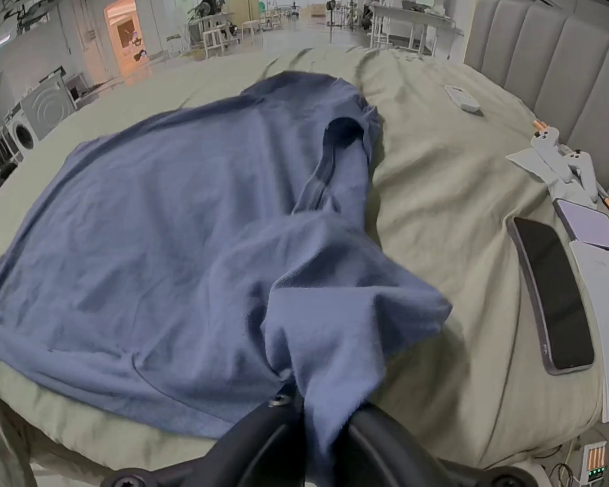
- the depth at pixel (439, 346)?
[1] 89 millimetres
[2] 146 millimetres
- [2] 146 millimetres
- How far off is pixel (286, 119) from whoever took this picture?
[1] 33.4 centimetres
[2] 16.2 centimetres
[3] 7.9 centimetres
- [1] 33.4 centimetres
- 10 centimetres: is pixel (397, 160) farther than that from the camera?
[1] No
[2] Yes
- [2] Yes
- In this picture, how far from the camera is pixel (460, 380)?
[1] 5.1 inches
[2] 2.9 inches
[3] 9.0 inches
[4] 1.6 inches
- [1] 5.1 inches
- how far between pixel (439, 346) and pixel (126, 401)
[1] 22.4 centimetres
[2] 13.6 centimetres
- [1] 22.4 centimetres
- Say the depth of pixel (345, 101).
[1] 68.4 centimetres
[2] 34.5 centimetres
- [2] 34.5 centimetres
